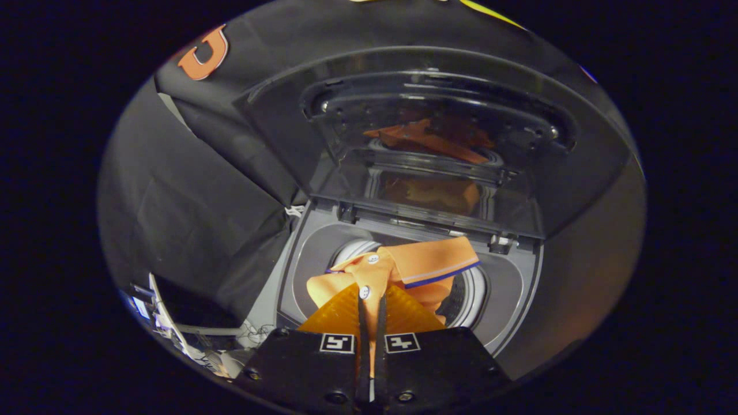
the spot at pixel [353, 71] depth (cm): 8
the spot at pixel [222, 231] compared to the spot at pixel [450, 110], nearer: spot at pixel [450, 110]
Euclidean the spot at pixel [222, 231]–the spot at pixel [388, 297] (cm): 100
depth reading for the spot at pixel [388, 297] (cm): 11
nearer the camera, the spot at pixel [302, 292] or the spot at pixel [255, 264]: spot at pixel [302, 292]
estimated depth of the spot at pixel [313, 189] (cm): 23
